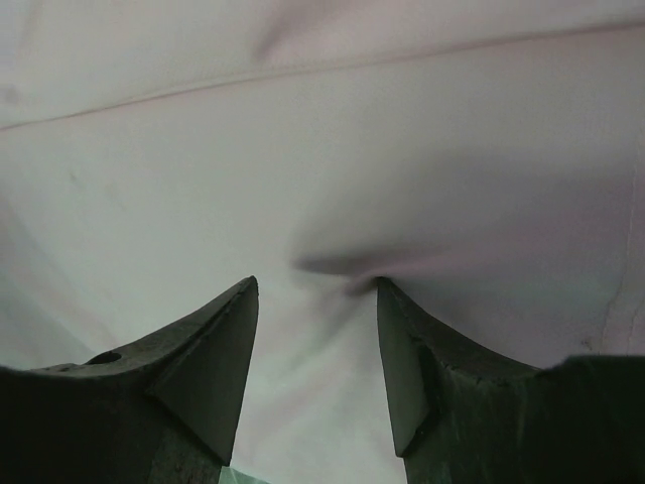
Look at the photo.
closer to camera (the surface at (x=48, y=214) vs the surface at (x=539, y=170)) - The surface at (x=539, y=170).
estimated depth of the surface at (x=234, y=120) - 14.6 centimetres.
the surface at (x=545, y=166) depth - 10.8 centimetres.
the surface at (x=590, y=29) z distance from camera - 9.1 centimetres.
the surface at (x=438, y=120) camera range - 11.5 centimetres.
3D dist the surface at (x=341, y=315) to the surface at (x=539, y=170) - 9.3 centimetres.
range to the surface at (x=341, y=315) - 16.5 centimetres.
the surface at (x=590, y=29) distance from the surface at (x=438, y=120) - 4.0 centimetres.
